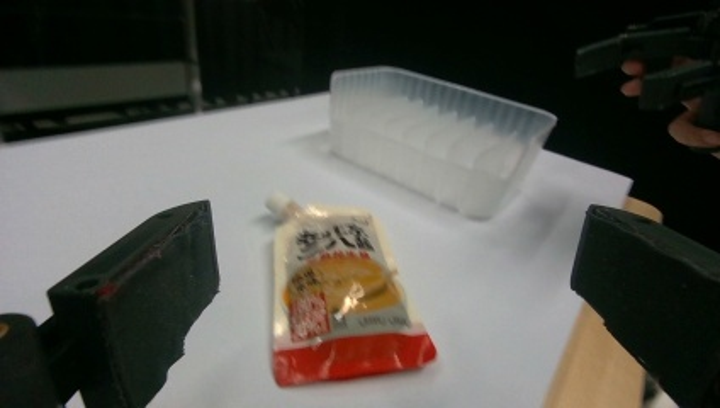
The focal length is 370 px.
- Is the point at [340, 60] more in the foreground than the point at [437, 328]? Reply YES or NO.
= NO
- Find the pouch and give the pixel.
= [340, 294]
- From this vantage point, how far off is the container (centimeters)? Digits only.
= 38.7
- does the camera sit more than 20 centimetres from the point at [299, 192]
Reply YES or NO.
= YES
